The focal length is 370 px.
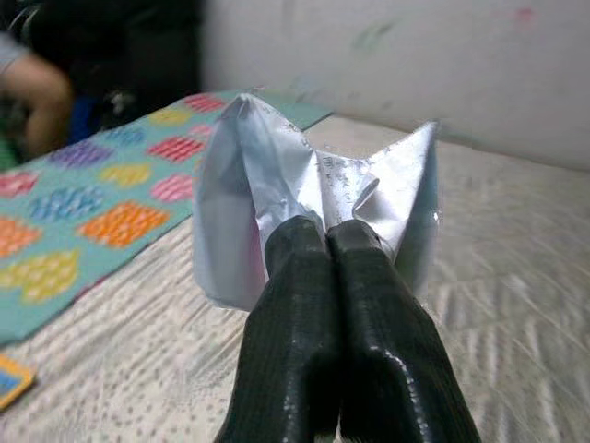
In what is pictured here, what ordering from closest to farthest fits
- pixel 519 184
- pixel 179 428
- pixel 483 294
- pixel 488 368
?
pixel 179 428
pixel 488 368
pixel 483 294
pixel 519 184

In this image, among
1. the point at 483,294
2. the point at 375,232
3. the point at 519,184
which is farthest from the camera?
the point at 519,184

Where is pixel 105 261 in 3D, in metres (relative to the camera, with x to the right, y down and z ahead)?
(-0.334, 0.072, 0.658)

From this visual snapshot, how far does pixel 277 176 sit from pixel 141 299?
548mm

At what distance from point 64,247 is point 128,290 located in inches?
7.03

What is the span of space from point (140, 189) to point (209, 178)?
814mm

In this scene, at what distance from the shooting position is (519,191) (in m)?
0.983

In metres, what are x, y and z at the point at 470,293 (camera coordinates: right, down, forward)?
(0.307, 0.127, 0.658)

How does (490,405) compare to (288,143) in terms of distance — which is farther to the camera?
(490,405)

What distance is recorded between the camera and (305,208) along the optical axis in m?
0.114

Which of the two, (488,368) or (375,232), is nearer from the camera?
(375,232)

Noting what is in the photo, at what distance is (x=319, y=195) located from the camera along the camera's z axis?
0.114 m

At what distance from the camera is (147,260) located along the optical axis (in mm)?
671

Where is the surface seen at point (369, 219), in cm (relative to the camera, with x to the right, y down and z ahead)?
(2.3, 0.0, 11.9)

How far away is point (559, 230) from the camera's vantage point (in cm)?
85.1

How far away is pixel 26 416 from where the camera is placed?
43.8 centimetres

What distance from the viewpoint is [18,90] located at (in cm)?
105.9

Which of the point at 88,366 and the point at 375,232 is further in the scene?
the point at 88,366

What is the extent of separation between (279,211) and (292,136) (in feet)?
0.082

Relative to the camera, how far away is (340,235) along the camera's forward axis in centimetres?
9.7

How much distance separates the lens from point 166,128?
1138 millimetres

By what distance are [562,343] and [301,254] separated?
0.679 m

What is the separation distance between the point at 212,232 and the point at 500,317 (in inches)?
24.94
